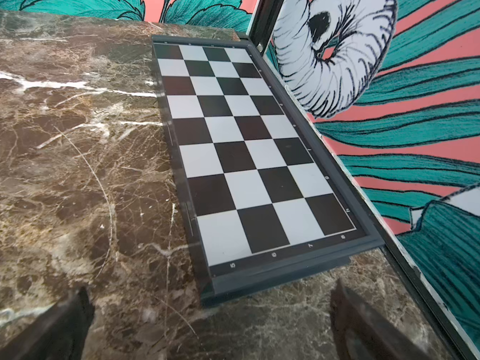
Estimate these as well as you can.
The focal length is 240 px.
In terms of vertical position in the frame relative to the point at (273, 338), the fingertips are further up.
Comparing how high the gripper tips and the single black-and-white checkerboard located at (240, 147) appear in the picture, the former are lower.
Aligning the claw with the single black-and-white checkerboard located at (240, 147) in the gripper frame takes 2.5 cm to the right and 1.0 cm up.
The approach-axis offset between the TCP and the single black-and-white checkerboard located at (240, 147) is 11.4 cm.
